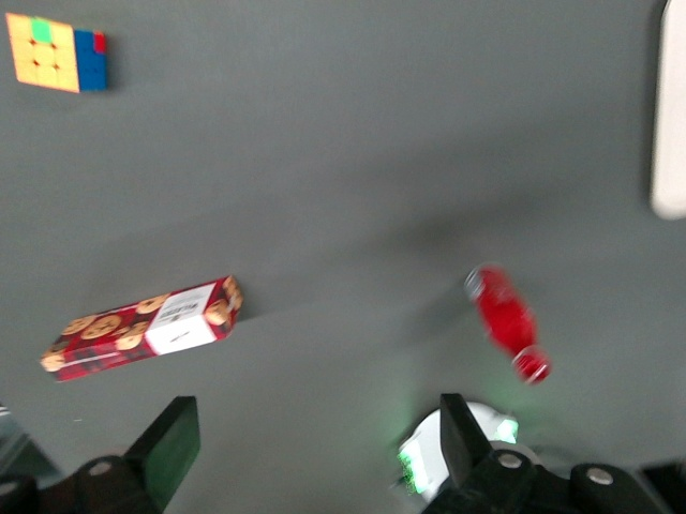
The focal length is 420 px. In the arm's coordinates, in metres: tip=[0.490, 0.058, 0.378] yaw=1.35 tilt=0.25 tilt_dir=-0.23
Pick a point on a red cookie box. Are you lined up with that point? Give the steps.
Red cookie box: pixel (187, 318)
Going straight down, the gripper lands at: (334, 183)
Gap right in the picture ≈ -0.173 m
Gap up in the picture ≈ -0.139 m
Picture right, in the arm's axes = (cos(yaw), sin(yaw)) = (cos(1.35), sin(1.35)) = (0.219, 0.976)
Picture up, in the arm's axes = (-sin(yaw), cos(yaw)) = (-0.976, 0.219)
Move = gap right × picture right + gap up × picture up = -0.173 × (0.219, 0.976) + (-0.139) × (-0.976, 0.219) = (0.098, -0.199) m
New position = tip + move = (0.490, 0.058) + (0.098, -0.199) = (0.588, -0.141) m
Length of the move = √(0.098² + (-0.199)²) = 0.222 m
Lined up (within 0.02 m)? 0.222 ≥ 0.02, so no
